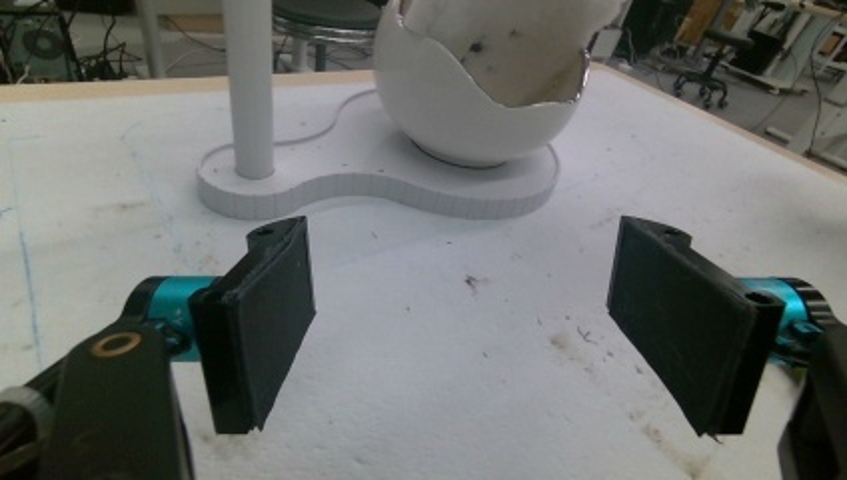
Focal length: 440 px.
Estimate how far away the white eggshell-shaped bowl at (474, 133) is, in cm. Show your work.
Physical size ≈ 12.2 cm
Opposite edges: (373, 68), (569, 119)
Size in the image = √((569 - 373)² + (119 - 68)²) = 203 px
Depth = focal length × physical size / size in the image = 440 × 12.2 / 203 = 26.4 cm
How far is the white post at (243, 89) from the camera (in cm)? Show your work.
Physical size ≈ 1.9 cm
Opposite edges: (230, 90), (269, 88)
Size in the image = √((269 - 230)² + (90 - 88)²) = 39 px
Depth = focal length × physical size / size in the image = 440 × 1.9 / 39 = 21.4 cm
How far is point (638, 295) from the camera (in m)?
0.10
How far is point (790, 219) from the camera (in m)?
0.37
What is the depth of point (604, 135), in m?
0.43
